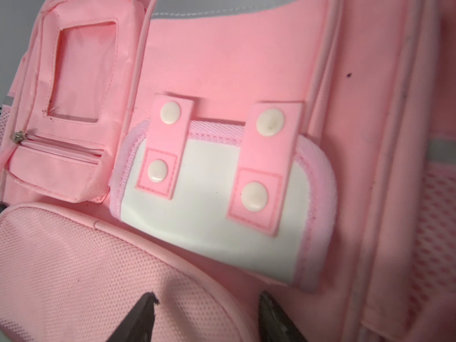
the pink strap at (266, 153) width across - 22 millimeters.
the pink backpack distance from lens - 94 millimeters.
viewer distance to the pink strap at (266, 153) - 86 millimeters.
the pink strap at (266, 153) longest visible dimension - 54 millimeters.
